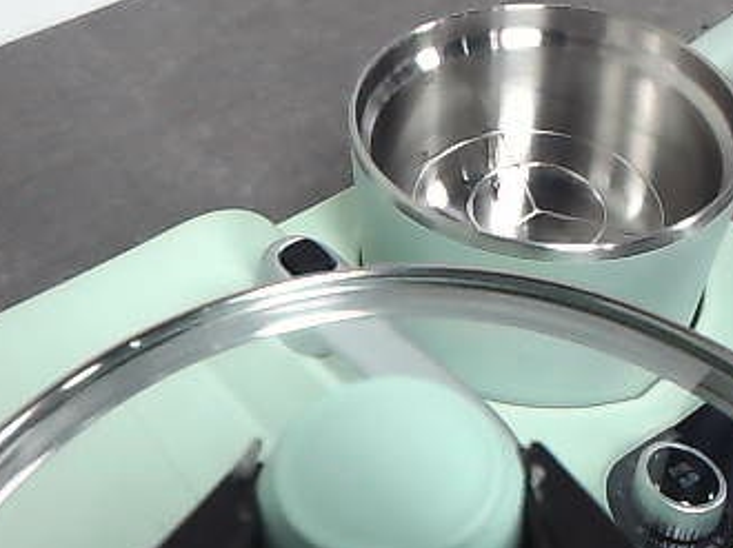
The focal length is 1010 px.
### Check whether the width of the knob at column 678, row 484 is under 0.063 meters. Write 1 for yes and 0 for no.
1

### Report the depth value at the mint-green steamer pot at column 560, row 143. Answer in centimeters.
46 centimeters

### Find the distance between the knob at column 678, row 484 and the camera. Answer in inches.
14 inches

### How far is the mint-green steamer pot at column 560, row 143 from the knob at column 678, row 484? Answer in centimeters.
17 centimeters

